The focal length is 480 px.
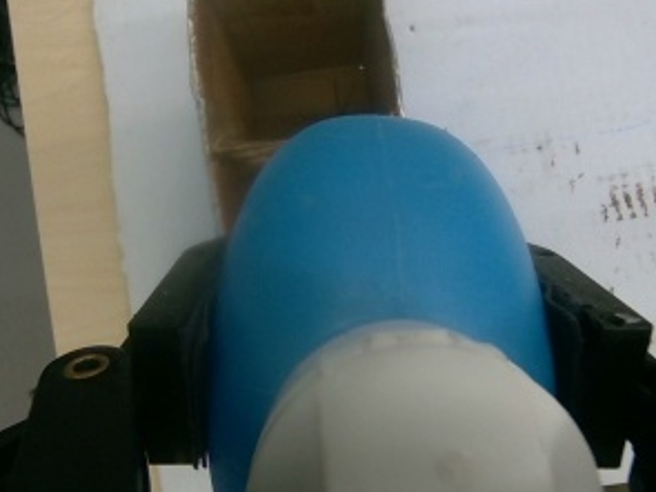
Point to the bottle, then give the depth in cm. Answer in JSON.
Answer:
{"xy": [381, 272], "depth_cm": 7.6}

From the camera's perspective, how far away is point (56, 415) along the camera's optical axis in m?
0.062

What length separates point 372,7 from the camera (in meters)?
0.279

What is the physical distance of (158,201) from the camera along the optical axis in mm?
428

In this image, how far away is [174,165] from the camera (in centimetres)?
42.7

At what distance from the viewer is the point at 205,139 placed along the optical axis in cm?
25.5

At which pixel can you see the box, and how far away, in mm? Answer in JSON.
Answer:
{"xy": [292, 72], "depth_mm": 408}

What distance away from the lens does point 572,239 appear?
0.415 meters

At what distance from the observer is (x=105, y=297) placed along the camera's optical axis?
1.450 feet

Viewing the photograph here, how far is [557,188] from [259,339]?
40.0 centimetres

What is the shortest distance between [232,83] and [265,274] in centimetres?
28.5

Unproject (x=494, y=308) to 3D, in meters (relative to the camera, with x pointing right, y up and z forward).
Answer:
(0.027, -0.010, 0.080)

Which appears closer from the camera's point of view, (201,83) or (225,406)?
(225,406)

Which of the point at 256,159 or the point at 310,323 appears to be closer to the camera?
the point at 310,323

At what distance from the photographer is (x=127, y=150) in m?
0.429

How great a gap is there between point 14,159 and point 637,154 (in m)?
1.228

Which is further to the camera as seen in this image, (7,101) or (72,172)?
(7,101)

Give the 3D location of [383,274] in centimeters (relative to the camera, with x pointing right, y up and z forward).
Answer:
(0.9, -0.4, 7.6)
